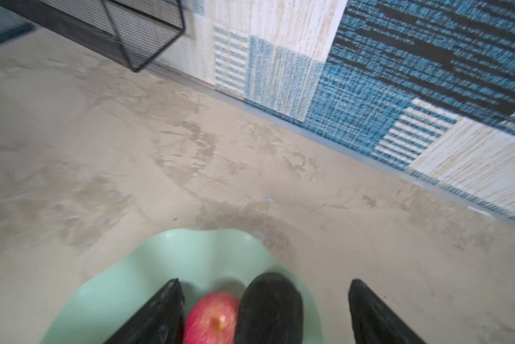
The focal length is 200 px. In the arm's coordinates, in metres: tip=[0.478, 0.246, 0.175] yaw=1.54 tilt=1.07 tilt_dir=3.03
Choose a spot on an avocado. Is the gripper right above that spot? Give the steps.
Avocado: at (268, 318)
Going straight down, the gripper lands at: (249, 306)
Error right in the image: about 0.014 m
Error up in the image: about -0.008 m
Image right, in the arm's axes = (cos(yaw), sin(yaw)) = (cos(1.54), sin(1.54)) = (0.031, 1.000)
Image up, in the arm's axes = (-sin(yaw), cos(yaw)) = (-1.000, 0.031)
Move = error right * image right + error up * image up = 0.014 * (0.031, 1.000) + (-0.008) * (-1.000, 0.031) = (0.008, 0.014) m
Goal = tip + move = (0.478, 0.246) + (0.008, 0.014) = (0.486, 0.260) m
Length of the move = sqrt(0.008^2 + 0.014^2) = 0.016 m
Lined up (within 0.02 m)? 0.016 < 0.02, so yes
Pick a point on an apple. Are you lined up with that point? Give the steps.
Apple: at (212, 327)
Going straight down, the gripper lands at: (249, 306)
Error right in the image: about -0.029 m
Error up in the image: about -0.013 m
Image right, in the arm's axes = (cos(yaw), sin(yaw)) = (cos(1.54), sin(1.54)) = (0.031, 1.000)
Image up, in the arm's axes = (-sin(yaw), cos(yaw)) = (-1.000, 0.031)
Move = error right * image right + error up * image up = -0.029 * (0.031, 1.000) + (-0.013) * (-1.000, 0.031) = (0.012, -0.029) m
Goal = tip + move = (0.478, 0.246) + (0.012, -0.029) = (0.490, 0.217) m
Length of the move = sqrt(0.012^2 + (-0.029)^2) = 0.031 m
Lined up (within 0.02 m)? 0.031 >= 0.02, so no
